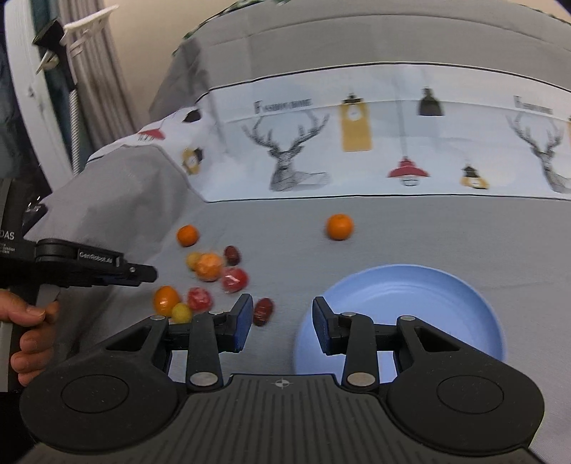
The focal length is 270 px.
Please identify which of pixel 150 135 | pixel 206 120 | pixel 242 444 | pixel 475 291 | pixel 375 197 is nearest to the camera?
pixel 242 444

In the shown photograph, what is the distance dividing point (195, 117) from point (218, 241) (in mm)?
369

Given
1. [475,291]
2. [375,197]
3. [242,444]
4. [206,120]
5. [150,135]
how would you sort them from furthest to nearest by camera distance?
[206,120], [150,135], [375,197], [475,291], [242,444]

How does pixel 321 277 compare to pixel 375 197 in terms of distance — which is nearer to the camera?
pixel 321 277

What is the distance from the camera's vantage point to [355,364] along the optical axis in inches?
2.53

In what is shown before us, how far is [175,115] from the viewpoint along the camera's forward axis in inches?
24.79

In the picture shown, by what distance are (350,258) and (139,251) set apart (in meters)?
0.340

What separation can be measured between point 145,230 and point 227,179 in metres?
0.236

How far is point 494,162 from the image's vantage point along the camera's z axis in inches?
16.10

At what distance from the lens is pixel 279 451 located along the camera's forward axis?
0.120 ft

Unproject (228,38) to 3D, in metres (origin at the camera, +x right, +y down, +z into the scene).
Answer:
(-0.135, -0.494, 0.512)

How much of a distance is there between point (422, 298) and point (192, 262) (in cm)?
30.4

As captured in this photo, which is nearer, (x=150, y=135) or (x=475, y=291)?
(x=475, y=291)

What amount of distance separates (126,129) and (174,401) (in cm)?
111.0

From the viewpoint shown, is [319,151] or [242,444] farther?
[319,151]

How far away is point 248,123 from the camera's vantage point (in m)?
0.580

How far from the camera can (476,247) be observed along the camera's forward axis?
0.980 ft

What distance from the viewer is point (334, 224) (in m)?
0.374

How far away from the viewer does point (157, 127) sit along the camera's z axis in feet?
1.757

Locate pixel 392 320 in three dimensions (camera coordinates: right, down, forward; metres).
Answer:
(0.112, 0.083, 0.249)

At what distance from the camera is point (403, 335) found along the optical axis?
0.078m

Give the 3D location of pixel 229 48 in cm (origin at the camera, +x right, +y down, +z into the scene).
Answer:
(-13.1, -46.5, 52.0)

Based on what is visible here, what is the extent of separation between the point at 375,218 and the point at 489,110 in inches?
15.25
